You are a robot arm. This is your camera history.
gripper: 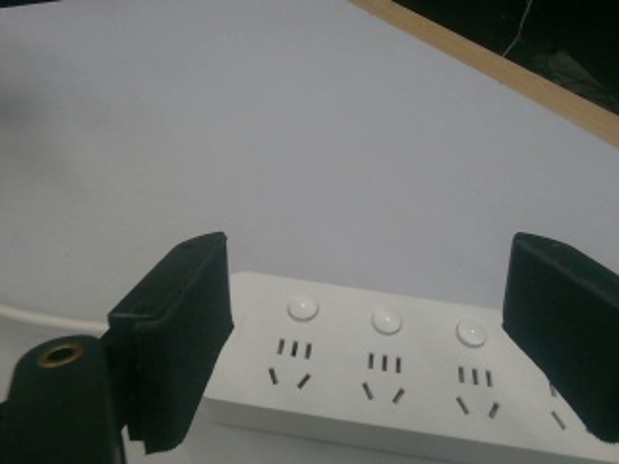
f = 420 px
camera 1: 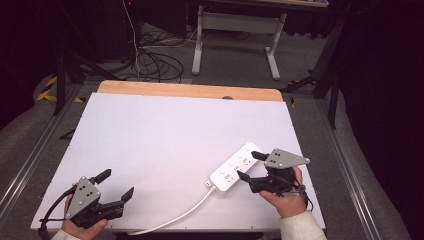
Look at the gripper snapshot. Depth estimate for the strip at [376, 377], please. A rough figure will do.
19 centimeters
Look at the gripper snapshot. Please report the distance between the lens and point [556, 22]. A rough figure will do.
180 centimeters
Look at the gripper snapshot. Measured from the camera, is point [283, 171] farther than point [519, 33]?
no
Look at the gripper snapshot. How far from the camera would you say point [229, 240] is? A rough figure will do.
28 centimeters
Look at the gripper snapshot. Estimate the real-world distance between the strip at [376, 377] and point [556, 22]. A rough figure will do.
216 centimeters
